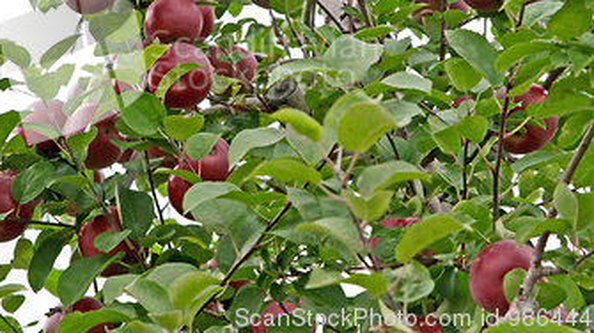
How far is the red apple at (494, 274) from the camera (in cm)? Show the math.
Edge pixels: (513, 240), (479, 306)
Real size ≈ 8.3 cm
Apparent size = √((513 − 479)² + (306 − 240)²) = 74 px
Focal length ≈ 3200 px
Depth = focal length × real size ÷ apparent size = 3200 × 8.3 ÷ 74 = 358.9 cm
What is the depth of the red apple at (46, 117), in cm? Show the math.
Edge pixels: (56, 99), (38, 150)
Real size ≈ 6.5 cm
Apparent size = √((56 − 38)² + (150 − 99)²) = 54 px
Depth = focal length × real size ÷ apparent size = 3200 × 6.5 ÷ 54 = 385.2 cm
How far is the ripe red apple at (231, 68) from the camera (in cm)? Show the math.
Edge pixels: (208, 55), (256, 67)
Real size ≈ 6.4 cm
Apparent size = √((256 − 208)² + (67 − 55)²) = 49 px
Depth = focal length × real size ÷ apparent size = 3200 × 6.4 ÷ 49 = 418.0 cm
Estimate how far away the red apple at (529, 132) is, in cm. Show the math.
Edge pixels: (532, 84), (531, 152)
Real size ≈ 8.5 cm
Apparent size = √((532 − 531)² + (152 − 84)²) = 68 px
Depth = focal length × real size ÷ apparent size = 3200 × 8.5 ÷ 68 = 400.0 cm
